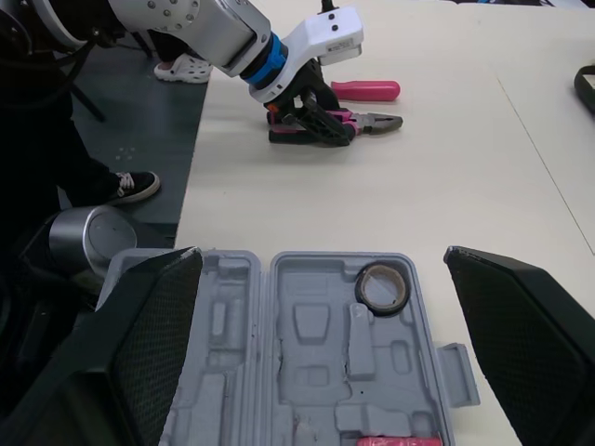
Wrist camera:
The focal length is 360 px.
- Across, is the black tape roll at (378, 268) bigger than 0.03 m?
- Yes.
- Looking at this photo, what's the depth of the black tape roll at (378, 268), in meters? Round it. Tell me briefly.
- The black tape roll at (378, 268) appears at a camera distance of 0.30 m.
